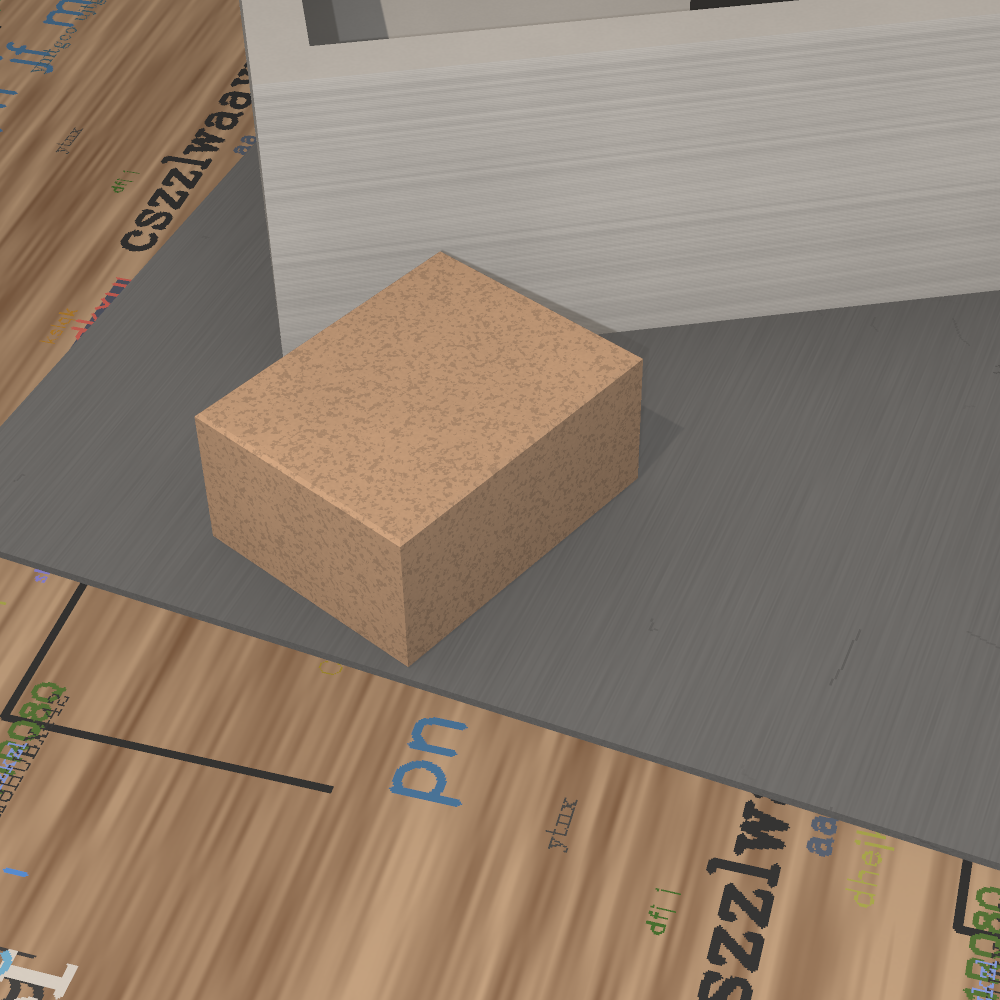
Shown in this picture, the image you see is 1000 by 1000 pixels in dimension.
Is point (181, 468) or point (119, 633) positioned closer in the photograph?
point (119, 633)

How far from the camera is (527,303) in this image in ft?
1.395

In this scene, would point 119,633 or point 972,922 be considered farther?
point 119,633

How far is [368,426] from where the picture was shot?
0.398 metres

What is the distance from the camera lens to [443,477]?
387mm

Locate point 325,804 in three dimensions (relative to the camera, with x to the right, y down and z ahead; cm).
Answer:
(-3.2, 5.6, 37.7)

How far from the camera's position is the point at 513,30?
1.402ft

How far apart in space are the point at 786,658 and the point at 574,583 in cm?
4.6

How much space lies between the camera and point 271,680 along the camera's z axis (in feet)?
1.309

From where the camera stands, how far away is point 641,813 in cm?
37.4

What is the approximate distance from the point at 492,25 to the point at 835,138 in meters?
0.153

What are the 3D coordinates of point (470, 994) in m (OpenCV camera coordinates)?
(-0.005, 0.084, 0.347)

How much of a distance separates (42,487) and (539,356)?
11.2 cm

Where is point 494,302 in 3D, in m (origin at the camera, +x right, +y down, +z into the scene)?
(-0.001, -0.041, 0.426)

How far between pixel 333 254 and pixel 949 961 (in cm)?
19.9

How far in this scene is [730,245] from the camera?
1.511 ft

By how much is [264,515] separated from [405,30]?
0.693 ft

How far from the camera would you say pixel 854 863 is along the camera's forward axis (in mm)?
365

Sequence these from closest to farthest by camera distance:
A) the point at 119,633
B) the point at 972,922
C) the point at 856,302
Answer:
1. the point at 972,922
2. the point at 119,633
3. the point at 856,302

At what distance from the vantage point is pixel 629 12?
572 millimetres

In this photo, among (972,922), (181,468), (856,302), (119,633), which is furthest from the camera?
(856,302)

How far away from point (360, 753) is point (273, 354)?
0.120 m
